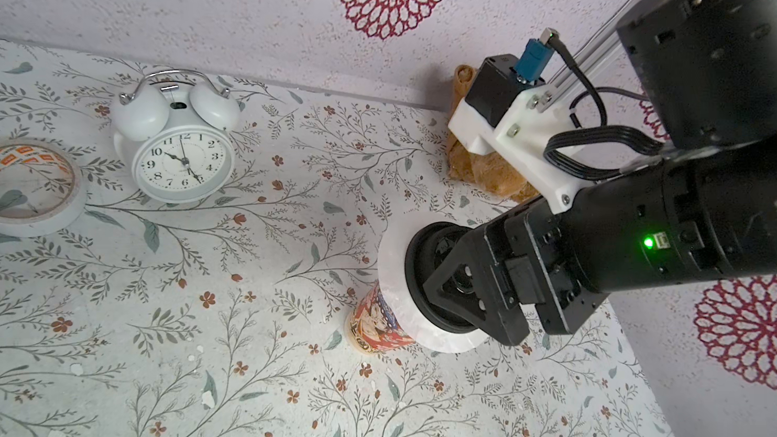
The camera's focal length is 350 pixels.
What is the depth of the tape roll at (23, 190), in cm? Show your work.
Real size ≈ 9.7 cm
Edges: (8, 142), (36, 235)
Size in pixels = sqrt((36 - 8)^2 + (235 - 142)^2) = 97 px
Depth = focal length * real size / size in pixels = 350 * 9.7 / 97 = 35.0 cm
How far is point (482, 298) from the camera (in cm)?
21.6
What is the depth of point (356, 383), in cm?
40.4
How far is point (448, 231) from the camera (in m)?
0.29
